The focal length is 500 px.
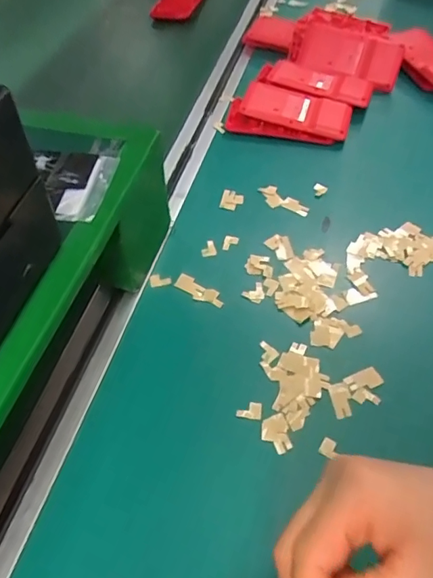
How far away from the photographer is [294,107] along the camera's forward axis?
0.573m

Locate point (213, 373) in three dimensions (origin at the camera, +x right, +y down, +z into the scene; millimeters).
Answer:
(-3, 79, 467)

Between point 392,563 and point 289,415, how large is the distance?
166mm

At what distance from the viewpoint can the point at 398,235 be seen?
1.555ft

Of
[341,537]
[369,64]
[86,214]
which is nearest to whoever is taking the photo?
[341,537]

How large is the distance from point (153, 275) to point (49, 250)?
134 millimetres

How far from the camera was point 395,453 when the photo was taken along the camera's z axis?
422 millimetres

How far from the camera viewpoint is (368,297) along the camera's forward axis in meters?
0.436

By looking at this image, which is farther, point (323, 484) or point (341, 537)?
point (323, 484)

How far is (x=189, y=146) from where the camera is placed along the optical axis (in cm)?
54.8

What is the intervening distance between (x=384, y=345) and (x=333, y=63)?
1.265ft

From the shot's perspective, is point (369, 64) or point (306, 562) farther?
point (369, 64)

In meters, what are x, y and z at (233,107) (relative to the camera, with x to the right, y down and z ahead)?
(0.019, -0.206, 0.574)

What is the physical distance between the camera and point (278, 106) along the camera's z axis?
56.2 centimetres

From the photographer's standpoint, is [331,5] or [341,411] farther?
[331,5]

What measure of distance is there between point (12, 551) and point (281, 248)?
1.041ft

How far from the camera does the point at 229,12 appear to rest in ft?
3.763

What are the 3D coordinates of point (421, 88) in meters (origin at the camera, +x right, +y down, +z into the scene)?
(0.247, -0.241, 0.611)

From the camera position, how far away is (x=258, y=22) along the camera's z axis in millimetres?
696

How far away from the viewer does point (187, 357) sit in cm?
46.8

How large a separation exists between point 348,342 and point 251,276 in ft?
0.332

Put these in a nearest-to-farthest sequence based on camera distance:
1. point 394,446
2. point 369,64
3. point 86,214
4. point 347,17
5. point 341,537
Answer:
point 341,537 → point 86,214 → point 394,446 → point 369,64 → point 347,17

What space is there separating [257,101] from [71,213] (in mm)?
304
